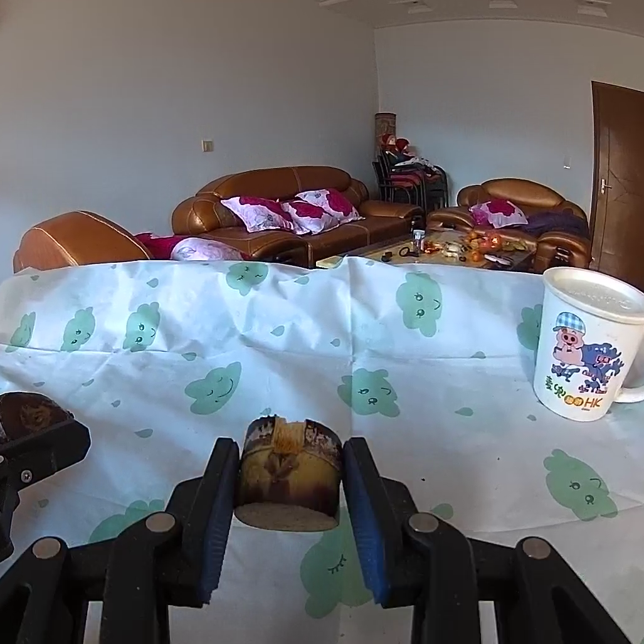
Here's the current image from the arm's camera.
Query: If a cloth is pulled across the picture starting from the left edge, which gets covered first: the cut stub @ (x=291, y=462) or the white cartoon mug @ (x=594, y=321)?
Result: The cut stub.
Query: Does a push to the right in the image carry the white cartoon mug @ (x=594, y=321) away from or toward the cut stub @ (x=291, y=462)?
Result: Away from.
